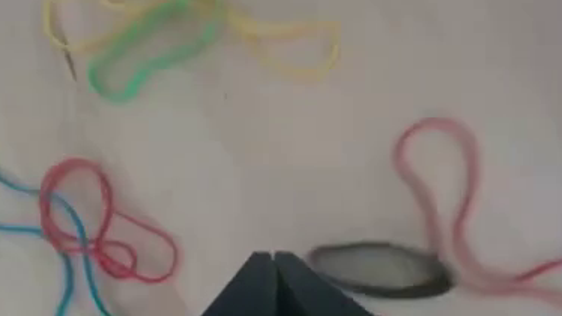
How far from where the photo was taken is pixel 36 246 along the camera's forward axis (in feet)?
0.710

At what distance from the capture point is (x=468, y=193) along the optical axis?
230 millimetres

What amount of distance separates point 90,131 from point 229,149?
68 mm

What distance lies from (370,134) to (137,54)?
11.7cm

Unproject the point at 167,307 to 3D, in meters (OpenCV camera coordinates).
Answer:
(-0.052, 0.068, 0.214)

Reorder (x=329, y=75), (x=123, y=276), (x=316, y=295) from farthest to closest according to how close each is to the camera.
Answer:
(x=329, y=75) → (x=123, y=276) → (x=316, y=295)

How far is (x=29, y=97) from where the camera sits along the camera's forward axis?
0.752 feet

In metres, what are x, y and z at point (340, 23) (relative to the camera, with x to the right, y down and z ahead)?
(0.027, -0.063, 0.242)

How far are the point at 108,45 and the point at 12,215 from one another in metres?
0.095

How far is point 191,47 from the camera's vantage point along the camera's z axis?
23.7 cm

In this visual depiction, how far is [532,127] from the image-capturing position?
236 mm

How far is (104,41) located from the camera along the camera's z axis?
23.6 cm

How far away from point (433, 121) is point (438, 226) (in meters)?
0.048

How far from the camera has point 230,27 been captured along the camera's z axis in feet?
0.786

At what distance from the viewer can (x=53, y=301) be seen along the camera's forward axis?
21.2 cm

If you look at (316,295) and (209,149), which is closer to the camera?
(316,295)

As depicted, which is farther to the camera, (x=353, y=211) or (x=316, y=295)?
(x=353, y=211)
